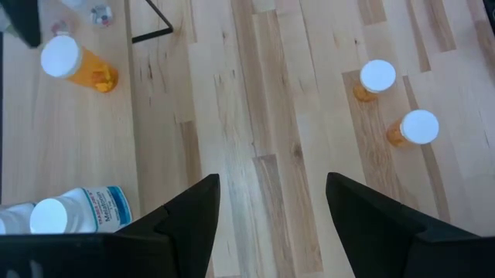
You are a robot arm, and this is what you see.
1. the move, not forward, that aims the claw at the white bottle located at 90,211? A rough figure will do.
left by 16 cm and down by 8 cm
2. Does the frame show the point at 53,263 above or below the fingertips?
below
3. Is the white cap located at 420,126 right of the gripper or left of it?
right
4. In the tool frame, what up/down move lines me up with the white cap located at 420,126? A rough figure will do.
down by 4 cm
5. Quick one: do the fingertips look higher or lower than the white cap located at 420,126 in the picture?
lower
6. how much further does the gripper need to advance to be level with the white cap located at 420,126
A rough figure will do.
21 cm
